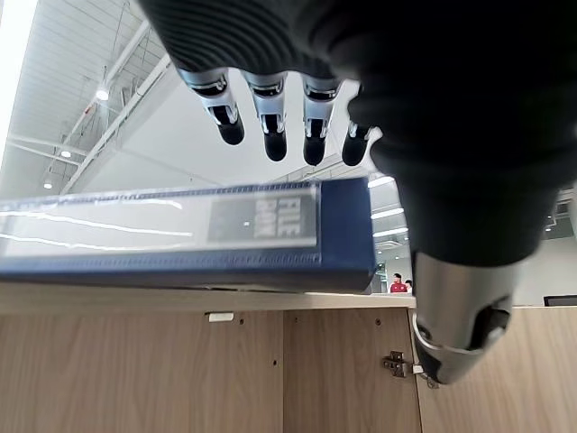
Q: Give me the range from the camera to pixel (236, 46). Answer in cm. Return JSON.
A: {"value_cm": 7.3}
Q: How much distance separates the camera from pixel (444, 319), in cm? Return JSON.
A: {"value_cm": 7.6}
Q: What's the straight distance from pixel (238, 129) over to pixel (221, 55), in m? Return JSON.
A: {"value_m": 0.097}
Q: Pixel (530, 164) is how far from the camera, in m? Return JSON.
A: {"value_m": 0.047}
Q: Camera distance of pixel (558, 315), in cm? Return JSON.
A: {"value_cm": 45.9}
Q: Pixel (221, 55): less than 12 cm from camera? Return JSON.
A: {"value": true}
